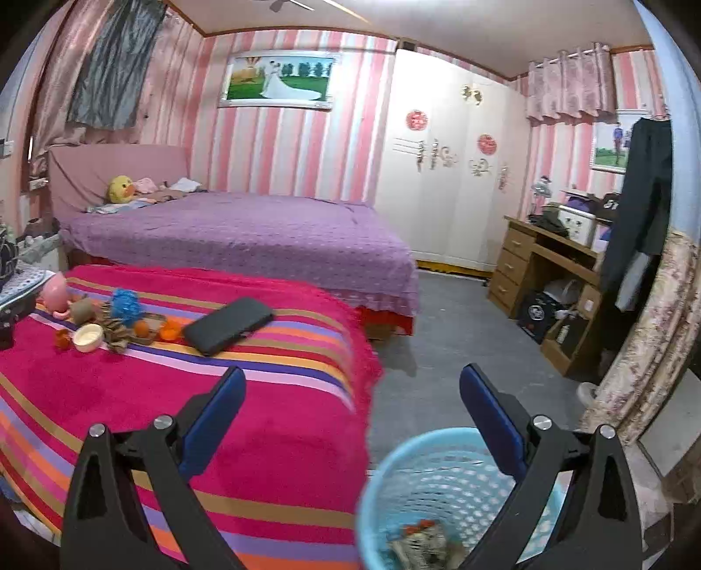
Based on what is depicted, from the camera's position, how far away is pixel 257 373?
325 millimetres

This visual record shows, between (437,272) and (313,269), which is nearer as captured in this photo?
(313,269)

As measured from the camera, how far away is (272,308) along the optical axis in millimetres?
447

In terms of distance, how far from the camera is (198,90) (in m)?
2.167

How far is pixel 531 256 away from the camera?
64.28 inches

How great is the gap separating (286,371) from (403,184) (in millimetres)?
2259

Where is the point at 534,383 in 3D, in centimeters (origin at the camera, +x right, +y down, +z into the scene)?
(96.1, 50.4, 112.0)

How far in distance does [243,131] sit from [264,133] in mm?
263

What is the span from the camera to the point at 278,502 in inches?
6.88

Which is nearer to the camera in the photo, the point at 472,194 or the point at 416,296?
the point at 416,296

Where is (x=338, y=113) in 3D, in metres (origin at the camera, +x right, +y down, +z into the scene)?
(-0.145, -1.892, 2.491)

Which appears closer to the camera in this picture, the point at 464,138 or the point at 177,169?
the point at 464,138

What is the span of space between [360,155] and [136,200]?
88.92 inches

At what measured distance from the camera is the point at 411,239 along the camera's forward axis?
8.136 feet

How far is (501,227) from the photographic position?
2.447 m

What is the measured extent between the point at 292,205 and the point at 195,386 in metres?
1.772

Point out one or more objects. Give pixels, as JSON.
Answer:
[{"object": "blue basket", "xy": [394, 478]}]

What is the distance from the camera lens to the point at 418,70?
184.5 centimetres
